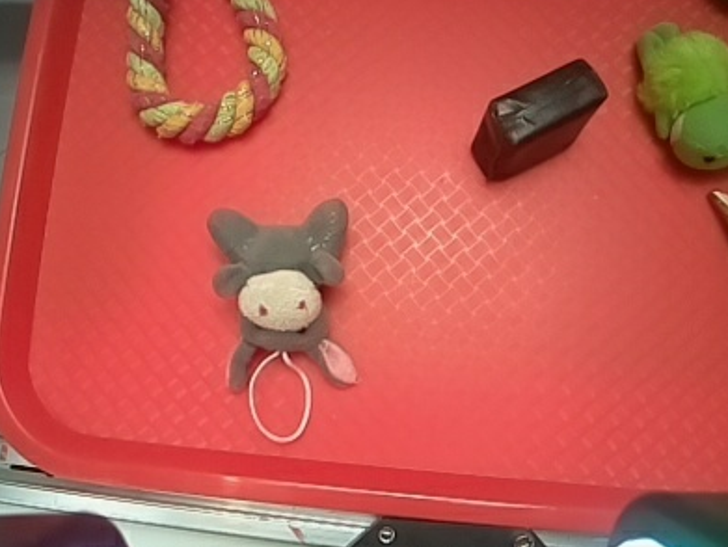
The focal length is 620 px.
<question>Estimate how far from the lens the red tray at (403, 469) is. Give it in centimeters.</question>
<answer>Around 27.4 cm.</answer>
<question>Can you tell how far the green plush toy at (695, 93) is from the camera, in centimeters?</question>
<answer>Around 27.4 cm.</answer>
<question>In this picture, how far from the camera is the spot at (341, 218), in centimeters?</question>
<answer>Around 27.5 cm.</answer>
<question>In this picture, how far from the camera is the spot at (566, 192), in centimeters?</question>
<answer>Around 29.9 cm.</answer>
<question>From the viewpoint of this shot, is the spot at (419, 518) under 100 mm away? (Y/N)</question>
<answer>N.</answer>
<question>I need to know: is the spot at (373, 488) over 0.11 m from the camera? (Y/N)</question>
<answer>Y.</answer>
